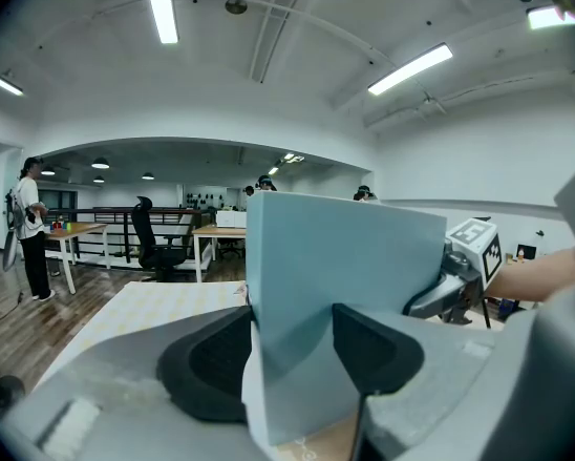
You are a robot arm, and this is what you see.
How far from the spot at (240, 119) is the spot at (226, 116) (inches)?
Around 9.5 in
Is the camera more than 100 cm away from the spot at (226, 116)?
Yep
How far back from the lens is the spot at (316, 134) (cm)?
Around 263.9 cm
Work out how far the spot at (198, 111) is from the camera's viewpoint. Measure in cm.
Around 195.3 cm
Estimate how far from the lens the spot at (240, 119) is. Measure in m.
Around 2.194 m
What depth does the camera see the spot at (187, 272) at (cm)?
Around 217.1 cm
